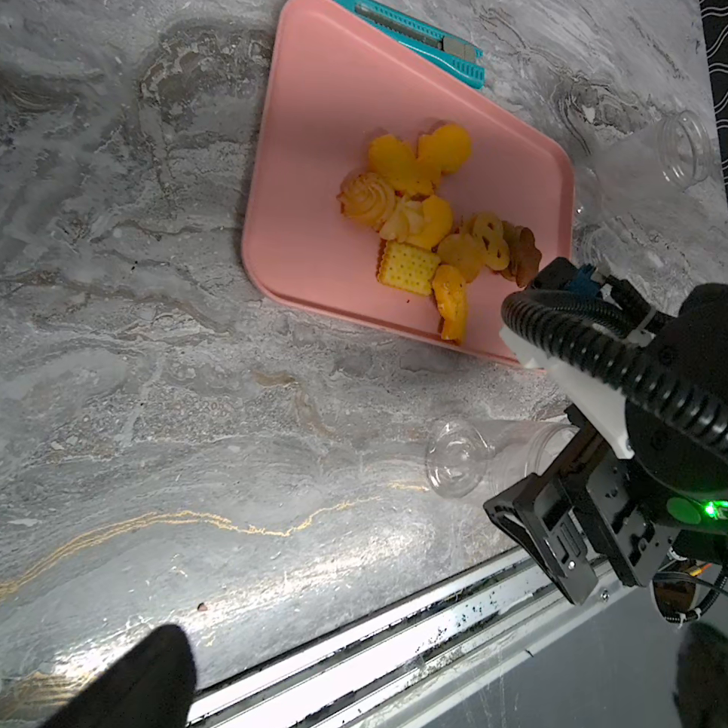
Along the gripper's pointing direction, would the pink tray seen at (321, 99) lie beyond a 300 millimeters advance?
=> Yes.
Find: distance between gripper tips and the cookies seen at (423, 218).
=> ~0.336 meters.
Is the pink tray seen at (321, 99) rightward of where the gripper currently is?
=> No.
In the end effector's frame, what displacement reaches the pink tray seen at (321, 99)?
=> Left 0.086 meters, then up 0.087 meters, then forward 0.354 meters.
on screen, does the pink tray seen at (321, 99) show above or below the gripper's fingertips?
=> Above.
